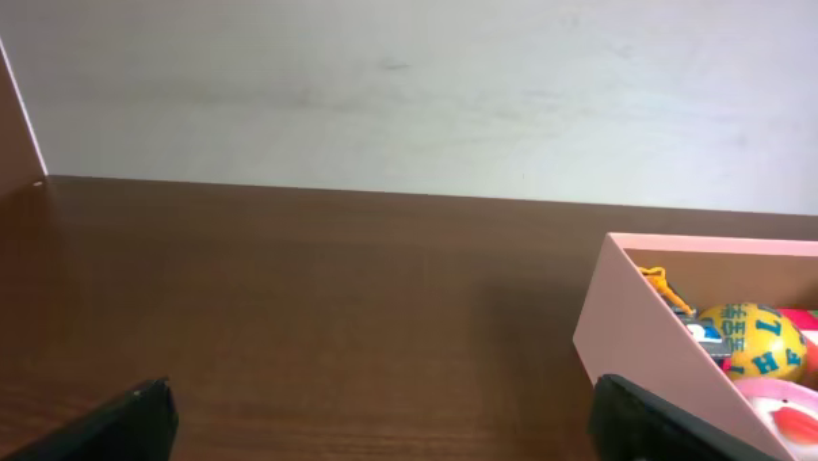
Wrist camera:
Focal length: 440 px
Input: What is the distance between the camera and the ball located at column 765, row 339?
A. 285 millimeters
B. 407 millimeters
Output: A. 285 millimeters
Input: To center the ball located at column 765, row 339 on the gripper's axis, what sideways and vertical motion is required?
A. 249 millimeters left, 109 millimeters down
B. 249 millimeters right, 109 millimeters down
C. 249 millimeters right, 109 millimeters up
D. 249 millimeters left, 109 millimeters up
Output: B. 249 millimeters right, 109 millimeters down
